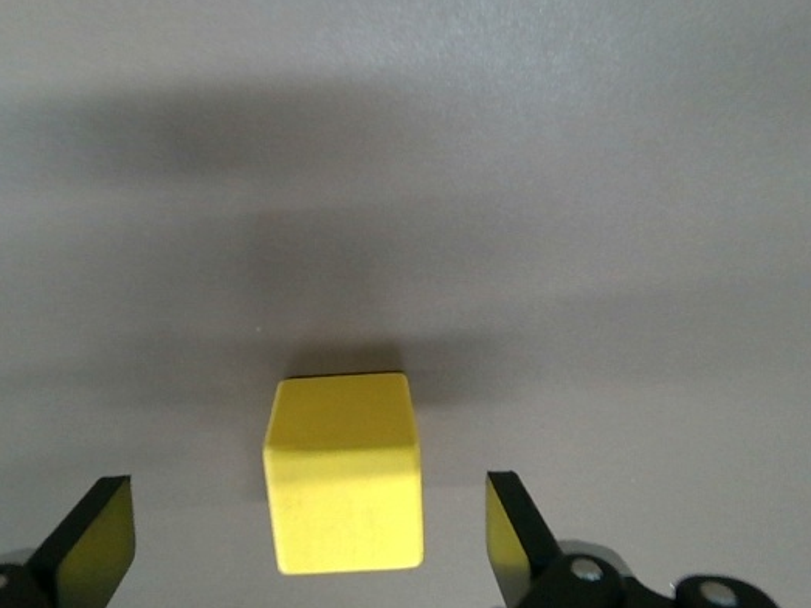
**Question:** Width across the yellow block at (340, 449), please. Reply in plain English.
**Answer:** For the yellow block at (340, 449), the width is 4.8 centimeters.

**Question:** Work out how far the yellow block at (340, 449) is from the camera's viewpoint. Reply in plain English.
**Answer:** The yellow block at (340, 449) appears at a camera distance of 18.8 centimeters.

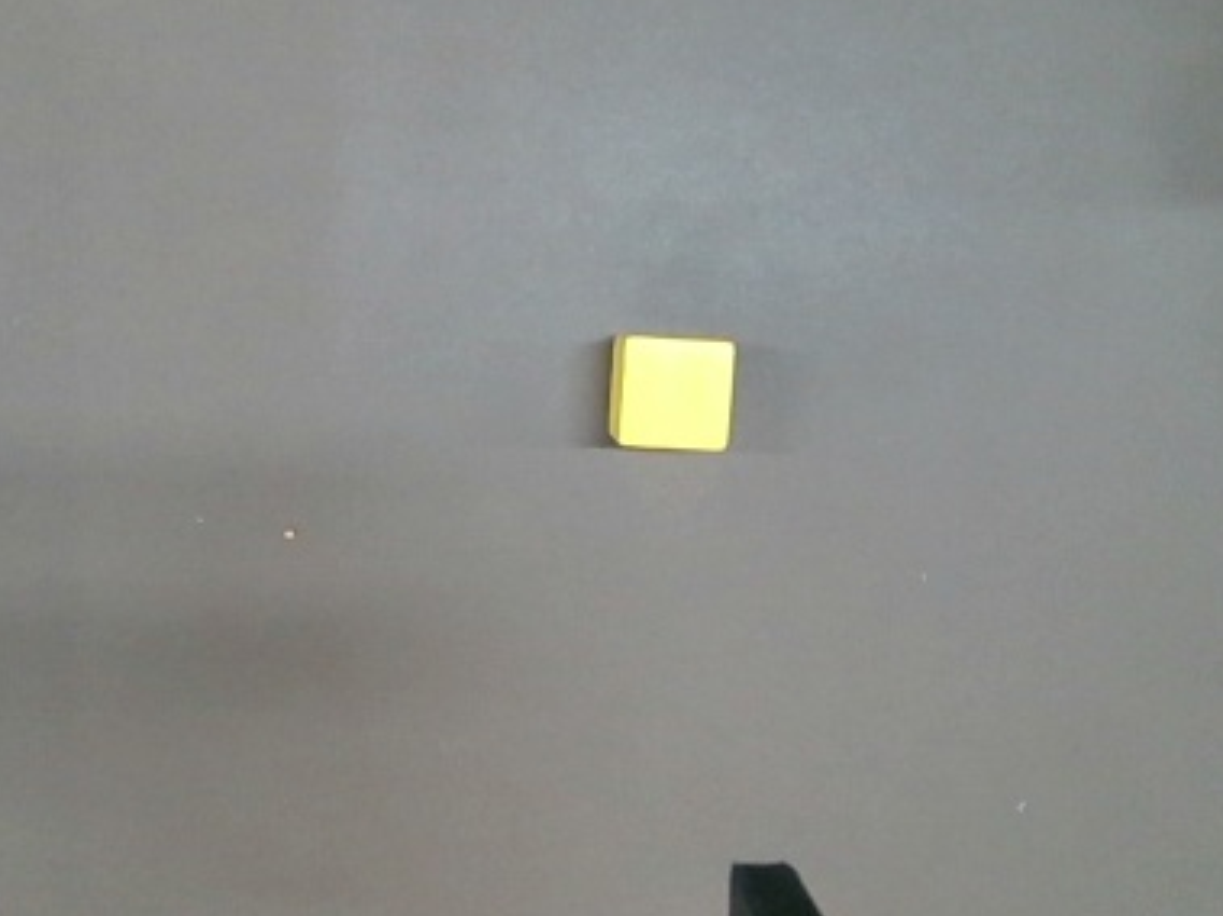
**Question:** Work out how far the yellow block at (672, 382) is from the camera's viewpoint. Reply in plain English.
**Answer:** The yellow block at (672, 382) appears at a camera distance of 56.2 centimeters.

